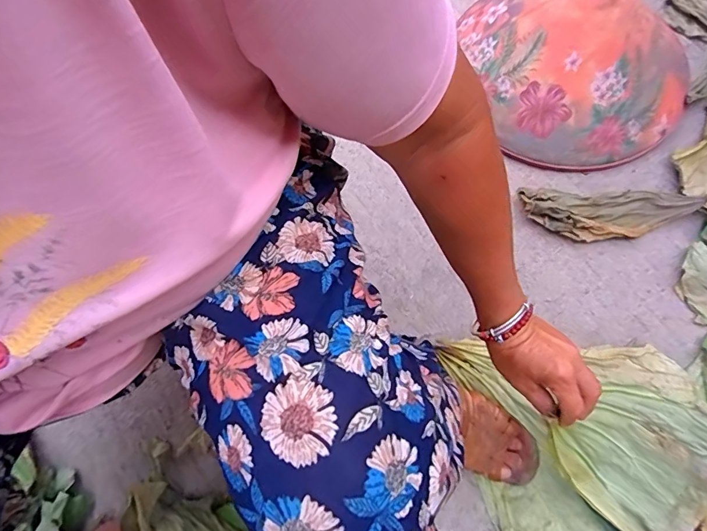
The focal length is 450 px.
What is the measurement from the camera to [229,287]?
25.0 centimetres

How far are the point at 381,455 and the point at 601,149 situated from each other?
672 mm

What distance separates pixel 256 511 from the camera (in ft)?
0.672

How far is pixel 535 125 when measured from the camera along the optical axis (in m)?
0.691

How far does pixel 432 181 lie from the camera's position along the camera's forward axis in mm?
340

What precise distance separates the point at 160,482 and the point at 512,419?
469 mm

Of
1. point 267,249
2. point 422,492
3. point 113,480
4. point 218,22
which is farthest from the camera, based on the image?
point 113,480

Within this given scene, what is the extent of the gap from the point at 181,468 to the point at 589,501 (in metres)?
0.512

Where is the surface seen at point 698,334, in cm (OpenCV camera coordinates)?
(48.3, 9.7, 60.8)

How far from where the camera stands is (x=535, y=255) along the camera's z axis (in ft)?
2.197

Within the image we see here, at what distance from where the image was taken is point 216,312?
24.5 centimetres

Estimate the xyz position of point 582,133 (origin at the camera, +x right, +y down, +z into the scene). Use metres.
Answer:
(0.352, -0.202, 0.674)

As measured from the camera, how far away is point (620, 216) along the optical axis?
2.167ft

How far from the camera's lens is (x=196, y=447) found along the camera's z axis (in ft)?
2.046

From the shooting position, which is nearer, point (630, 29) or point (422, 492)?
point (422, 492)

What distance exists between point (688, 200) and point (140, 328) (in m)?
0.750

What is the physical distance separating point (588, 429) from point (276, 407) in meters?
0.436

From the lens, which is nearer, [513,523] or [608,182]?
[513,523]

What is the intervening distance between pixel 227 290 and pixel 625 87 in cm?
69.8

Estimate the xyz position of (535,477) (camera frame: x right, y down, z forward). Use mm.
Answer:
(232, 270, 562)

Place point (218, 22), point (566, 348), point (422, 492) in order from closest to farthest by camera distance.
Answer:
point (218, 22)
point (422, 492)
point (566, 348)

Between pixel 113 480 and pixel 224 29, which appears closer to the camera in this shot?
pixel 224 29

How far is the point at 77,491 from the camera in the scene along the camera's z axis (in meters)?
0.616
